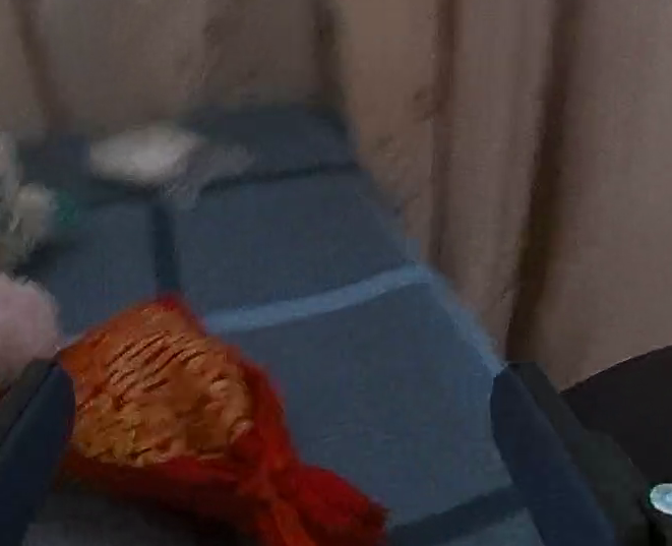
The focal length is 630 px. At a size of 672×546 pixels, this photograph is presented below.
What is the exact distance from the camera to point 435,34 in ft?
0.874

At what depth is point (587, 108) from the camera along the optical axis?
35.9cm

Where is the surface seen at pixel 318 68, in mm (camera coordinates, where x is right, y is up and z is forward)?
(-10, 134, 397)

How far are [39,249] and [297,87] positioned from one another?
0.207 m

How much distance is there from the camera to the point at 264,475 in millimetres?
146

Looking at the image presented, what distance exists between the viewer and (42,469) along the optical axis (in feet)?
0.303

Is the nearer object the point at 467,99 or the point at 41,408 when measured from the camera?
the point at 41,408

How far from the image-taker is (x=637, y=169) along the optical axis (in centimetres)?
39.3

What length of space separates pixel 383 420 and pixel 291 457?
0.045 meters

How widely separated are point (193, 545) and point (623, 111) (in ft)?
1.124

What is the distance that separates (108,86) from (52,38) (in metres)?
0.049

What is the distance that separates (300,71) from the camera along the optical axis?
394mm

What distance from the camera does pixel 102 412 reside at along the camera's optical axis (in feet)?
0.494

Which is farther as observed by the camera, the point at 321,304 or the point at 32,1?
the point at 32,1

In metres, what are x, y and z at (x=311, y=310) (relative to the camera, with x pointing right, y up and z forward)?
(-0.009, -0.014, 0.239)

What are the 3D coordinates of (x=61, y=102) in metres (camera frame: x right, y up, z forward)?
(-0.177, 0.108, 0.367)

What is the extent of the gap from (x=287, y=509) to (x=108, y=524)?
2.32 inches

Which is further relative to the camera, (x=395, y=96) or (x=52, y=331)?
(x=395, y=96)

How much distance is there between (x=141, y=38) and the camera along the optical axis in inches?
13.97

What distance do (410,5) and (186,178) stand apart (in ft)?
0.463

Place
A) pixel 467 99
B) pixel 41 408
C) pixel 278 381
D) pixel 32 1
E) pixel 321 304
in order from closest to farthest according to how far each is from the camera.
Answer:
pixel 41 408, pixel 278 381, pixel 321 304, pixel 467 99, pixel 32 1

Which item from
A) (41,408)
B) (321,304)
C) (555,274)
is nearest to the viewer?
(41,408)

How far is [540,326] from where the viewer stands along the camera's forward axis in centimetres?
46.0
